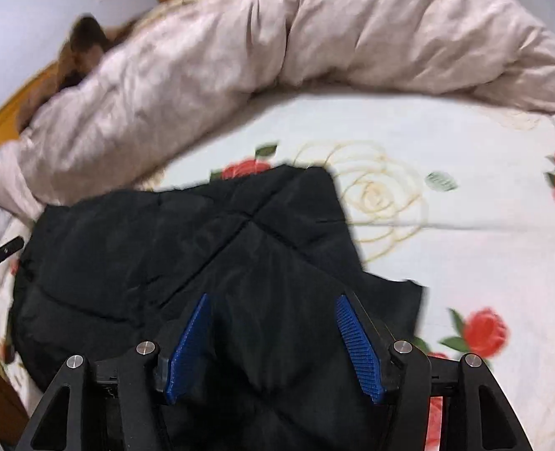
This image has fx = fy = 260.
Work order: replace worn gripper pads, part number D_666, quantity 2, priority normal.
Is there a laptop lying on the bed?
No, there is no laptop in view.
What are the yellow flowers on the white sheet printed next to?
The solid-coloured flowers on the sheet are red, not yellow, and they are printed next to green leaves.
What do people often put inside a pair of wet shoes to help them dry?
Crumpled newspaper
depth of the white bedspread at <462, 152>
Approximately 27.4cm.
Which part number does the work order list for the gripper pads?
The work order lists part number D_666.
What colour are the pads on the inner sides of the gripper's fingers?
Bright blue
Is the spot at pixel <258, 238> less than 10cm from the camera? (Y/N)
N.
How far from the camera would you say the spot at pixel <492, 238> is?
Approximately 20.1cm.
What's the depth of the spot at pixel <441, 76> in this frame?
Approximately 32.1cm.
